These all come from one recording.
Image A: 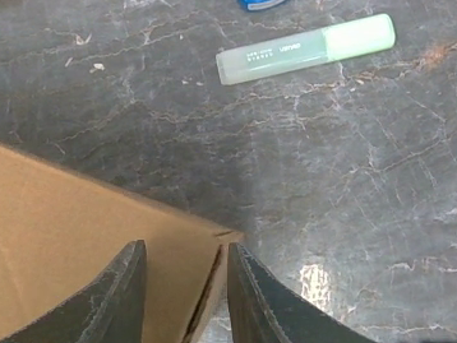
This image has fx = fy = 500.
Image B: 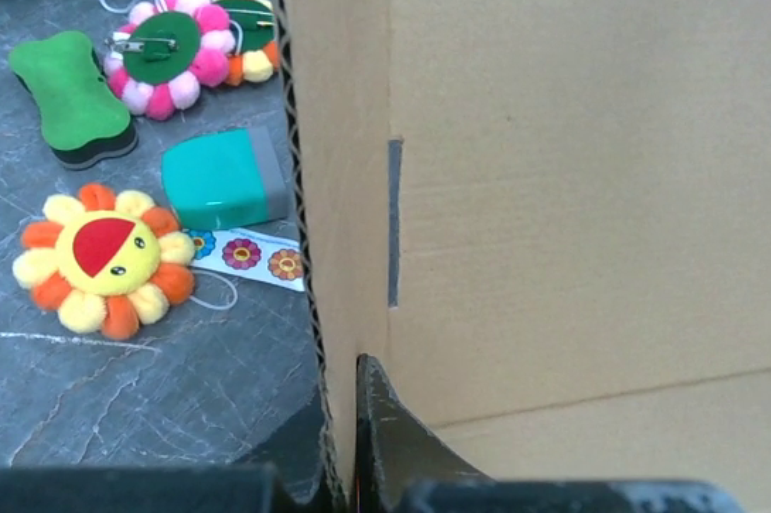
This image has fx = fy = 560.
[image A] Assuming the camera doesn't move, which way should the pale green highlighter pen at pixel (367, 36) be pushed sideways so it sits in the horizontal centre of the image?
Left
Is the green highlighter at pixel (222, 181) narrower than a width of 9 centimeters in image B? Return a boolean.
True
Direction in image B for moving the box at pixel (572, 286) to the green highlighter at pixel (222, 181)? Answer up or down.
Up
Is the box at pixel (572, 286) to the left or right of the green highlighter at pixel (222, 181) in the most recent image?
Right
